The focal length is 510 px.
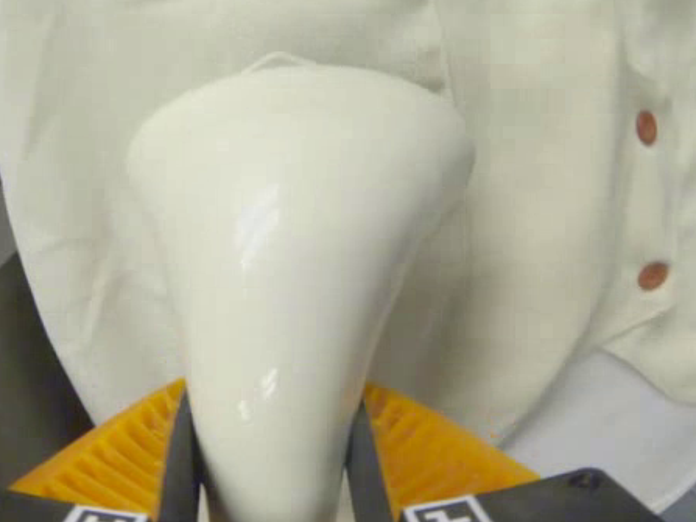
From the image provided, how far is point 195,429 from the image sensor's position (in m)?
0.120

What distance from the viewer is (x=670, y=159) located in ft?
0.605

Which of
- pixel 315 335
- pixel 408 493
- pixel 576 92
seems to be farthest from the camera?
pixel 576 92

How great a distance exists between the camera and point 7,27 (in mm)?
132

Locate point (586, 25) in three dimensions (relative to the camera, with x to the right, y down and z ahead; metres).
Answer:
(0.089, -0.090, 0.150)

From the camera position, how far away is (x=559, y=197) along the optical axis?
0.175m

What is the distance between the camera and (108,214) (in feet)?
0.542

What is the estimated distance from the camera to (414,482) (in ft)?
0.321

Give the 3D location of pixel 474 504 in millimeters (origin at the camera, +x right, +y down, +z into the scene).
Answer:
(23, 50, 79)

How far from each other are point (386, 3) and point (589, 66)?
7.8 cm

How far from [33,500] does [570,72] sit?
7.97 inches

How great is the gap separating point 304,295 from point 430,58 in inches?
3.83

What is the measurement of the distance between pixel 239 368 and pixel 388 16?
4.96 inches

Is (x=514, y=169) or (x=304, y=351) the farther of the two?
(x=514, y=169)

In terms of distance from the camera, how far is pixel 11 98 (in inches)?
5.60

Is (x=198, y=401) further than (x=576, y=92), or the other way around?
(x=576, y=92)

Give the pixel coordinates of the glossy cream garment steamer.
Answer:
[291, 245]

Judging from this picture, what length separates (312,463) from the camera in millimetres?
113
